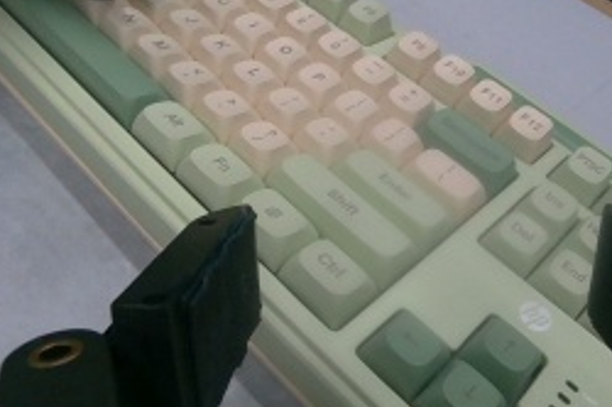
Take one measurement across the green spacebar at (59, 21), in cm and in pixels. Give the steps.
Actual size ≈ 1.8 cm
Endpoints: (39, 42), (74, 7)
Size in the image = √((74 - 39)² + (42 - 7)²) = 49 px
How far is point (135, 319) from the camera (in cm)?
6.6
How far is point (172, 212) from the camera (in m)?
0.154
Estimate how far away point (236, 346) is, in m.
0.087
